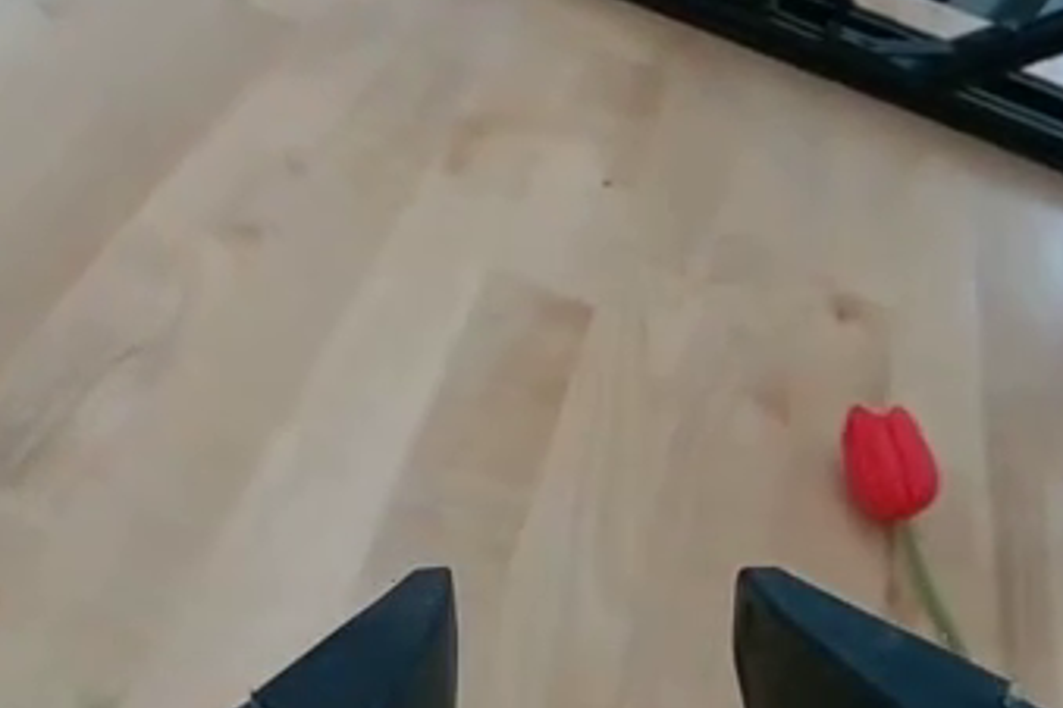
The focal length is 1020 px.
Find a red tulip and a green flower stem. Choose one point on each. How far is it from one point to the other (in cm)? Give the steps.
Red tulip: at (888, 458), depth ≈ 39.4 cm
Green flower stem: at (910, 540), depth ≈ 40.8 cm
Gap in the image plane ≈ 3.6 cm
Depth gap = 40.8 − 39.4 = 1.4 cm
Total distance = √(gap in the image plane² + depth gap²) = √(3.6² + 1.4²) = 3.9 cm
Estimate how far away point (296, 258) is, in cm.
42.2
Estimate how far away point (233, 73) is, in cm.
48.7
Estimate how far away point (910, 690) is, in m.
0.076
